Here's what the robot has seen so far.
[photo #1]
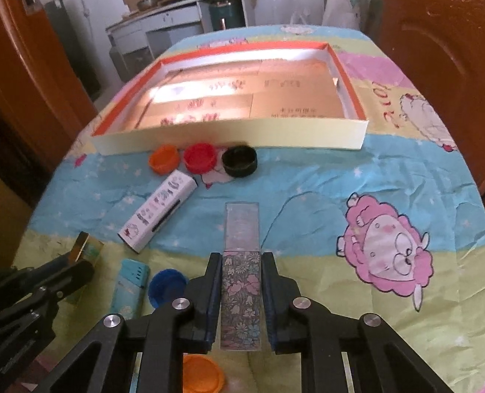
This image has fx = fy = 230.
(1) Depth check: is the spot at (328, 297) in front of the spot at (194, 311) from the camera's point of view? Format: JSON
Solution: {"result": false}
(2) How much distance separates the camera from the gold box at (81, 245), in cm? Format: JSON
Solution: {"result_cm": 14.4}
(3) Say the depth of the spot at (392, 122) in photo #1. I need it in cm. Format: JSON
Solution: {"result_cm": 20.8}
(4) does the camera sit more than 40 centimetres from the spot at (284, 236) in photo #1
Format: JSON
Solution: {"result": false}
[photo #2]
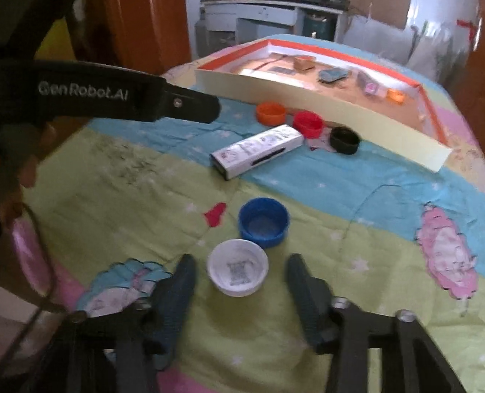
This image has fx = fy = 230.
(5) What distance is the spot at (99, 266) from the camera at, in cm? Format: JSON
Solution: {"result_cm": 12.4}
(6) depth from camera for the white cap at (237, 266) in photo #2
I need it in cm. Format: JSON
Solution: {"result_cm": 12.3}
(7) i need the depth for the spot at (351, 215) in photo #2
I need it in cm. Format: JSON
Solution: {"result_cm": 14.6}
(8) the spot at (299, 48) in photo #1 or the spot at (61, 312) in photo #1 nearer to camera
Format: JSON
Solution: {"result": "spot at (61, 312) in photo #1"}
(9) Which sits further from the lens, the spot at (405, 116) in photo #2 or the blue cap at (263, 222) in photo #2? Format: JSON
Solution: {"result": "spot at (405, 116) in photo #2"}
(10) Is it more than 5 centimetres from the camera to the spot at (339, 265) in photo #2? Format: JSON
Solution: {"result": true}
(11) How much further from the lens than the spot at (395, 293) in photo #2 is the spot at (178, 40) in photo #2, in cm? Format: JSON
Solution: {"result_cm": 20.7}
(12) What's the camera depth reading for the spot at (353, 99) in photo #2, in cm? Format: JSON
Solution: {"result_cm": 25.1}
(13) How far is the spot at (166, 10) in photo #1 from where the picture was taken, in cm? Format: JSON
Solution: {"result_cm": 121.2}
